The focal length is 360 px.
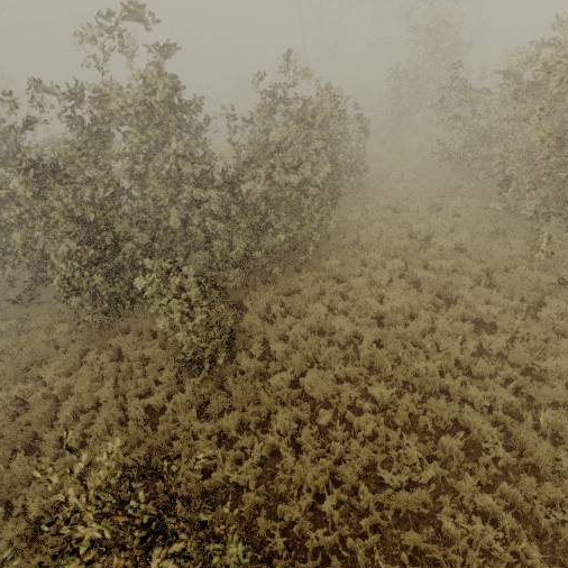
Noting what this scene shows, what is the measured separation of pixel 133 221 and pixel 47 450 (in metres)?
5.61

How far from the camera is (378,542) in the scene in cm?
603

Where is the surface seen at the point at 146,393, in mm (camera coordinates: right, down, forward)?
(-3462, 2716, 9258)

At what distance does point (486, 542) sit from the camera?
556 centimetres

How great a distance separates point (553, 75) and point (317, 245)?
24.1ft

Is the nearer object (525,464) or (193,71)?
(525,464)

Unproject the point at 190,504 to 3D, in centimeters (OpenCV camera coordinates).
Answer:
(-175, 409, 703)

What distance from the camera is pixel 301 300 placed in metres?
9.91

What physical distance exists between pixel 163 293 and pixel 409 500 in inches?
229

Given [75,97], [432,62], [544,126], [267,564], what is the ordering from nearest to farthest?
1. [267,564]
2. [544,126]
3. [75,97]
4. [432,62]

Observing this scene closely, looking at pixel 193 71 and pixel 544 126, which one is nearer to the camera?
pixel 544 126

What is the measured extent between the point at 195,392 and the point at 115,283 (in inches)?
143

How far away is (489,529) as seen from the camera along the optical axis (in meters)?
5.43

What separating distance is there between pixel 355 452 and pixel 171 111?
9.22 metres

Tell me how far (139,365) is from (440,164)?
48.9 feet

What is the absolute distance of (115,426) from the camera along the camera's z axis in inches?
328

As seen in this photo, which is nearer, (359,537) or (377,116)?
(359,537)

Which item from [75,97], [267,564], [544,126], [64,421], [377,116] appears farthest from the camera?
[377,116]

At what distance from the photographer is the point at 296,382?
866 cm

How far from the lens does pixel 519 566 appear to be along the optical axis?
207 inches

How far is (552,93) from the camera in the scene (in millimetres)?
6765

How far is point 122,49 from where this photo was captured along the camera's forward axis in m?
8.61

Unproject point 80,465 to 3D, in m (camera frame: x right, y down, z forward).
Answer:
(-1.76, 1.55, 3.23)
